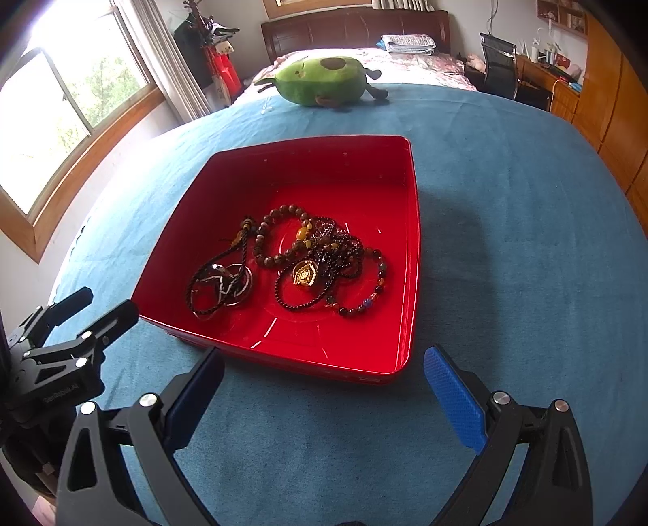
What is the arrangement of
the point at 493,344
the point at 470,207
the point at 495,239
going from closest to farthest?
the point at 493,344, the point at 495,239, the point at 470,207

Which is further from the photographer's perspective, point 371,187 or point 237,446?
point 371,187

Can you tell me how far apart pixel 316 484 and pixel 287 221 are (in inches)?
10.67

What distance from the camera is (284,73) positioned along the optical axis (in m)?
0.37

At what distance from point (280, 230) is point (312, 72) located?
1.123 ft

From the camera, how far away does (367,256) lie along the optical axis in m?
0.24

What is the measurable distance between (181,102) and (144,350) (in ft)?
6.40

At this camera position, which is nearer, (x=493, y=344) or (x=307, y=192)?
(x=493, y=344)

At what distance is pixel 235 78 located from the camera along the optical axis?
5.191 feet

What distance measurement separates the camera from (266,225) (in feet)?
0.90

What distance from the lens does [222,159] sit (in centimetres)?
28.3

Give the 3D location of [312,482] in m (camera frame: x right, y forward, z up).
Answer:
(-0.009, 0.152, -0.170)

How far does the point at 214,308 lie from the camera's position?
8.81 inches

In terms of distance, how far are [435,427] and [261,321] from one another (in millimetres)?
182

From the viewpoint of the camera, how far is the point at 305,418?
0.590 ft

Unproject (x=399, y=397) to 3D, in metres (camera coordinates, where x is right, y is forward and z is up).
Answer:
(0.060, 0.174, -0.097)

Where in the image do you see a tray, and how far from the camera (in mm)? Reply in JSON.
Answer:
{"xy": [316, 154], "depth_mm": 265}

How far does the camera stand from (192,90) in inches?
53.03
